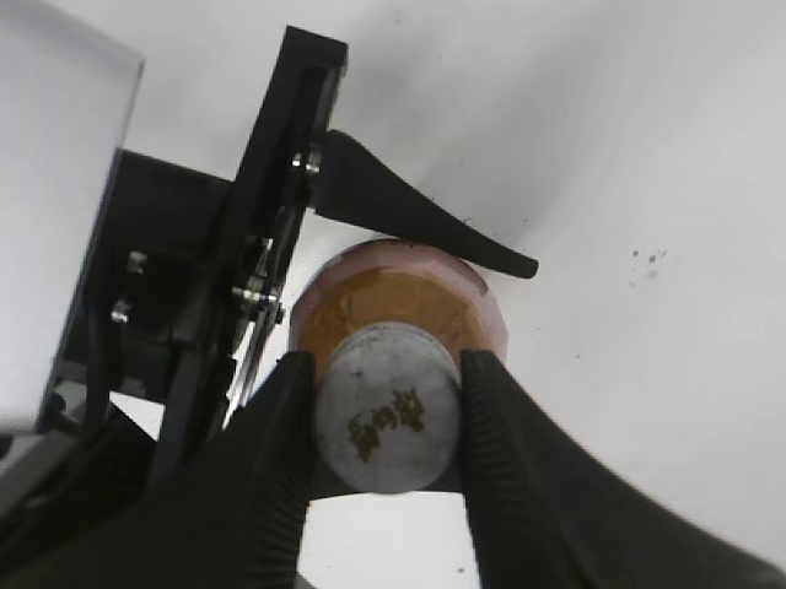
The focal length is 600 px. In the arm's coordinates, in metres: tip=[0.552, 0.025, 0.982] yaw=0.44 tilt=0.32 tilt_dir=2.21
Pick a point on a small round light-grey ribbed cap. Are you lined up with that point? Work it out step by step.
Small round light-grey ribbed cap: pixel (387, 421)
Where the gripper would land: (390, 398)
Error right in the picture ≈ 0.000 m
Error up in the picture ≈ 0.000 m
Picture right, in the arm's axes = (cos(yaw), sin(yaw)) = (cos(0.44), sin(0.44)) = (0.905, 0.426)
Picture up, in the arm's axes = (-sin(yaw), cos(yaw)) = (-0.426, 0.905)
Move = error right · picture right + error up · picture up = 0.000 · (0.905, 0.426) + 0.000 · (-0.426, 0.905) = (0.000, 0.000) m
Target = tip + move = (0.552, 0.025) + (0.000, 0.000) = (0.552, 0.025) m
Length of the move = √(0.000² + 0.000²) = 0.000 m
Lined up (within 0.02 m)? 0.000 < 0.02, so yes
